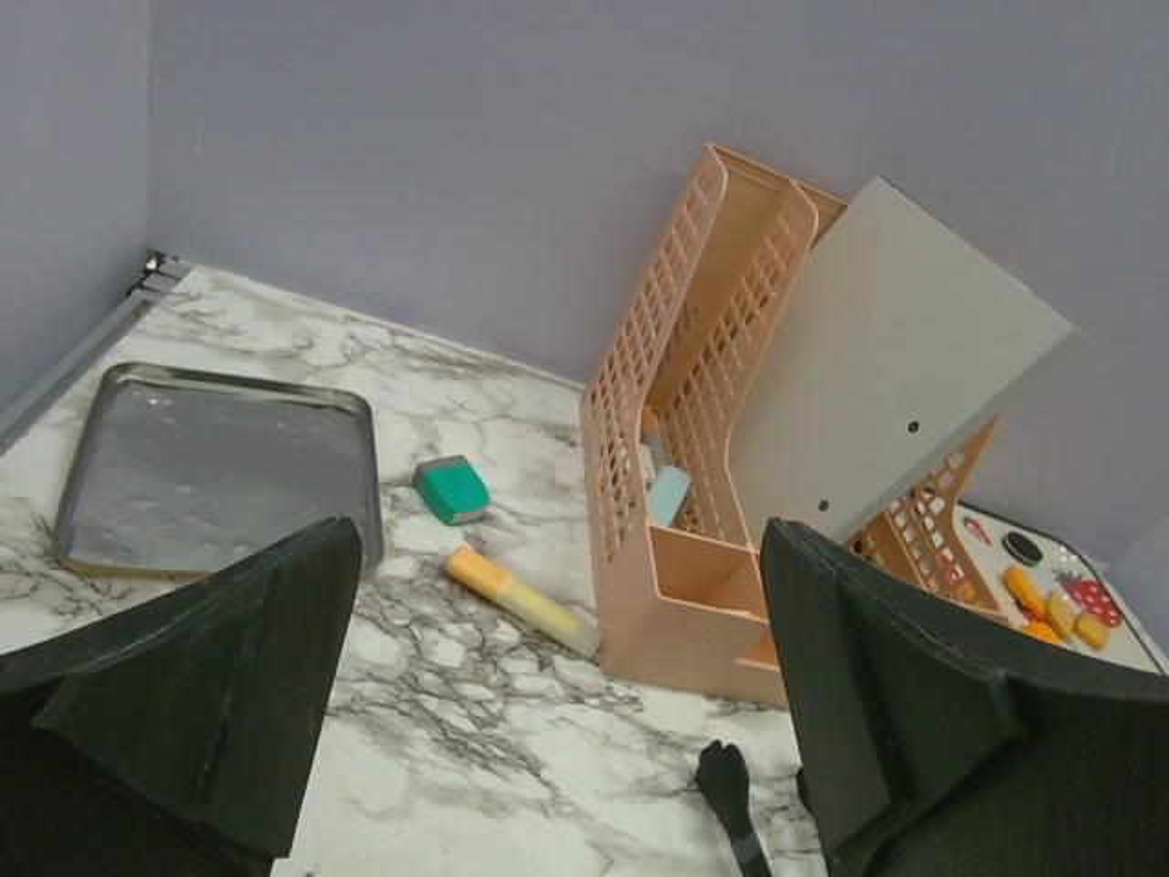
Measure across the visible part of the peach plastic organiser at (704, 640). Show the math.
Real size ~ 42.2 cm
Edges: (666, 684), (730, 154)
Apparent size = sqrt((730 - 666)**2 + (684 - 154)**2) = 534 px
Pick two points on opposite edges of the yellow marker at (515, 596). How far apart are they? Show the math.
Real size ~ 11.5 cm
Edges: (452, 557), (595, 645)
Apparent size = sqrt((595 - 452)**2 + (645 - 557)**2) = 168 px
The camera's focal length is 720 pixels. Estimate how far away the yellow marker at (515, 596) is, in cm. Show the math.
Distance from the camera = focal length * real size / apparent size = 720 * 11.5 / 168 = 49.3 cm
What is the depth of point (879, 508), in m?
0.511
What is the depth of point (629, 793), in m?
0.430
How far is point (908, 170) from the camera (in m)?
0.617
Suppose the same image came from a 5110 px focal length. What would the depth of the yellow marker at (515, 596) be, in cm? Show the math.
Distance from the camera = focal length * real size / apparent size = 5110 * 11.5 / 168 = 349.8 cm
